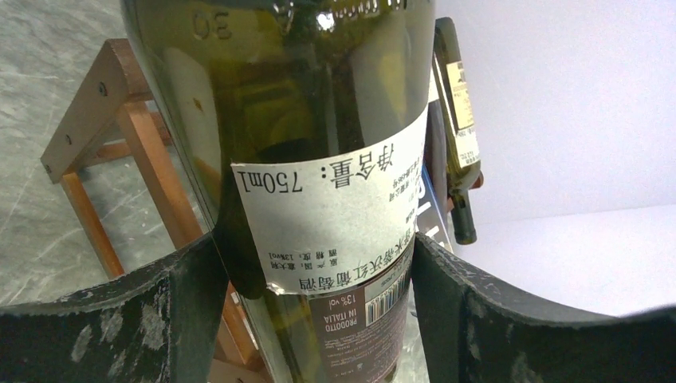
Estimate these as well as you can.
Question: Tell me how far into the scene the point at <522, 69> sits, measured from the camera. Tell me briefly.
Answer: Around 52.5 cm.

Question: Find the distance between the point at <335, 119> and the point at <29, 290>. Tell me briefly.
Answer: About 41.1 cm apart.

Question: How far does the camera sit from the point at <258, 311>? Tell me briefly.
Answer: Approximately 11.5 cm.

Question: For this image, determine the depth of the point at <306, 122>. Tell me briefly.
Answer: 7.2 cm from the camera.

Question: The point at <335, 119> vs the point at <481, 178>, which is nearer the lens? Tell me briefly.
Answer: The point at <335, 119> is closest.

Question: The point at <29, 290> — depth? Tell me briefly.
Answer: About 33.2 cm from the camera.

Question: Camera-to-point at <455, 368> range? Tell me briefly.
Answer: Its depth is about 8.9 cm.

